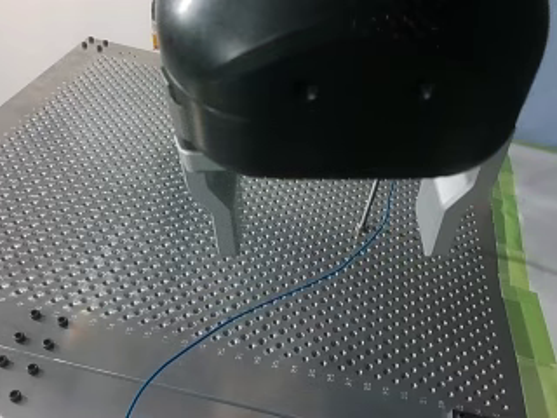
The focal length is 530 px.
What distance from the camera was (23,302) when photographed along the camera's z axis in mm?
572

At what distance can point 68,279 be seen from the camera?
23.80 inches

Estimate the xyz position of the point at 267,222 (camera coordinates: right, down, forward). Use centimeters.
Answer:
(-1.6, 1.8, 73.4)

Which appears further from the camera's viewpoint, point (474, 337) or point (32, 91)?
point (32, 91)

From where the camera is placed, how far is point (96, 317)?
0.570 metres

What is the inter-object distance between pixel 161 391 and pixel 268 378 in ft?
0.355

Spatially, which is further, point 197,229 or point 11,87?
point 11,87

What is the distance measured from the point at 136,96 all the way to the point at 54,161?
230 millimetres

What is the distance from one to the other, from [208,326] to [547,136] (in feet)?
3.061

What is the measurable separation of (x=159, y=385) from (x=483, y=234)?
1.706 feet

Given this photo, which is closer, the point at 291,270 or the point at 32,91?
the point at 291,270

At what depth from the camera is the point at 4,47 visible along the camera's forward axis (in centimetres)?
165.8

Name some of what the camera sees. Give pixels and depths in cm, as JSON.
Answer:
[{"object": "perforated metal table", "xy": [73, 201], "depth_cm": 70.9}]

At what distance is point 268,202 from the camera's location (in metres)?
0.767

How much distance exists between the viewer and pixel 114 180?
75.4 centimetres

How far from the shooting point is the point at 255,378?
21.25 inches

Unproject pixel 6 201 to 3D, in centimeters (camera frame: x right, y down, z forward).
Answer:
(-34.9, -1.0, 69.0)

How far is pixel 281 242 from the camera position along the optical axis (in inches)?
27.74
